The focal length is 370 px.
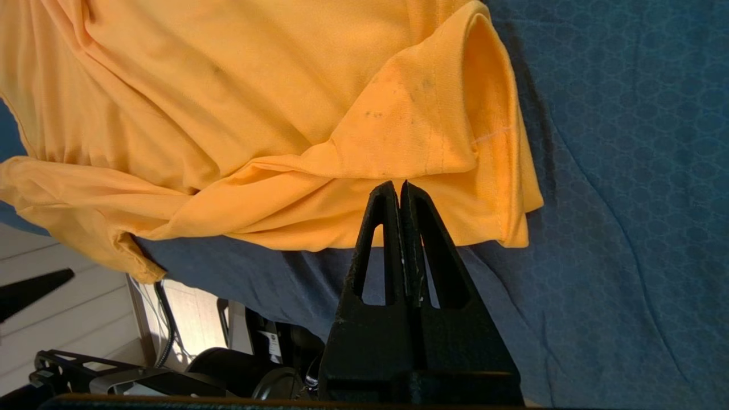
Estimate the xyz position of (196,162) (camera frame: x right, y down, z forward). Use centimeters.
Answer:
(-12.1, -3.0, 26.0)

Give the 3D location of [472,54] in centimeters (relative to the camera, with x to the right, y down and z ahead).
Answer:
(4.5, -6.4, 15.7)

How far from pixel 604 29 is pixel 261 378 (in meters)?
0.604

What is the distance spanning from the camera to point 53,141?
360 millimetres

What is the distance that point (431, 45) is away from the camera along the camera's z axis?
0.504 ft

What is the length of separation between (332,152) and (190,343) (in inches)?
55.39

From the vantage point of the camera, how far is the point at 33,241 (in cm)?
113.5

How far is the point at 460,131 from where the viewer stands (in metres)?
0.156

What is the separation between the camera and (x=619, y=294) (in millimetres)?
174

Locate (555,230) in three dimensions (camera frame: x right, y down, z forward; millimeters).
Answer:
(92, 13, 178)

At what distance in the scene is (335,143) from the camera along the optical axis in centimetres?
18.9

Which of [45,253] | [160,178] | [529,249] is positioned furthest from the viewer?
[45,253]

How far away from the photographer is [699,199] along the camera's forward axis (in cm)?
14.6

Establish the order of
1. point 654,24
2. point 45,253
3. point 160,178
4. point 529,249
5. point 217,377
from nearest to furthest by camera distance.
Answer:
point 654,24 < point 529,249 < point 160,178 < point 217,377 < point 45,253

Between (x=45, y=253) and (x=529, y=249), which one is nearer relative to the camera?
(x=529, y=249)

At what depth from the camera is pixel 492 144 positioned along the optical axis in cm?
16.5

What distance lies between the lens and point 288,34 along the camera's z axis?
19.8 cm

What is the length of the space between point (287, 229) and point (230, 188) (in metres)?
0.045

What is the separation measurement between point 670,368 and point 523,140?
133 millimetres

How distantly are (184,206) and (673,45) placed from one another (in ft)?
0.913

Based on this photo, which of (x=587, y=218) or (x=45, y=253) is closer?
(x=587, y=218)

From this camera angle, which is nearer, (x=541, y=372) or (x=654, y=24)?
(x=654, y=24)

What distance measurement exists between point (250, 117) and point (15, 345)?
1.464 m
